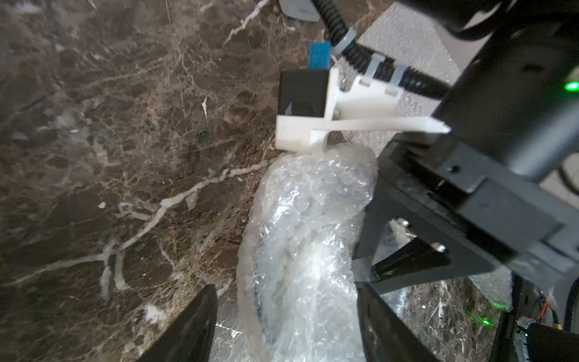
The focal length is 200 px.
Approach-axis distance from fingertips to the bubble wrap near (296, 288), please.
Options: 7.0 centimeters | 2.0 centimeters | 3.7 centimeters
2.0 centimeters
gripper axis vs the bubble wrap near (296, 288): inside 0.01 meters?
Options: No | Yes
No
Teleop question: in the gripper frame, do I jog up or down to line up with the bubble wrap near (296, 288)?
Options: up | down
down
